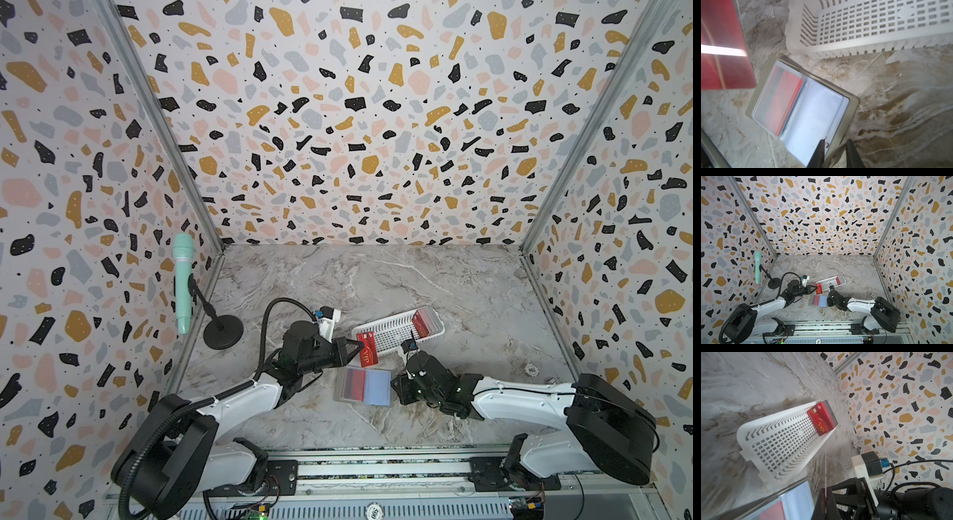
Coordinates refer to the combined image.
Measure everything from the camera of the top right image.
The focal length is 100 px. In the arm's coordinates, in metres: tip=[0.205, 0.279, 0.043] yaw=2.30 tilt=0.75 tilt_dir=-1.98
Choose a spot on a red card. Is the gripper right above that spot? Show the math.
Red card: pixel (787, 98)
Where the gripper would land: (844, 138)
Error right in the picture ≈ -0.085 m
Error up in the picture ≈ 0.045 m
Picture right, in the arm's axes = (cos(yaw), sin(yaw)) = (cos(2.30), sin(2.30)) = (-0.666, 0.746)
Picture up, in the arm's axes = (-sin(yaw), cos(yaw)) = (-0.746, -0.666)
Move = error right * picture right + error up * picture up = -0.085 * (-0.666, 0.746) + 0.045 * (-0.746, -0.666) = (0.023, -0.093) m
New position = tip + move = (0.205, 0.279) + (0.023, -0.093) = (0.228, 0.186) m
Distance to move = sqrt(0.023^2 + (-0.093)^2) = 0.096 m
Lined up (within 0.02 m)? 0.096 >= 0.02, so no
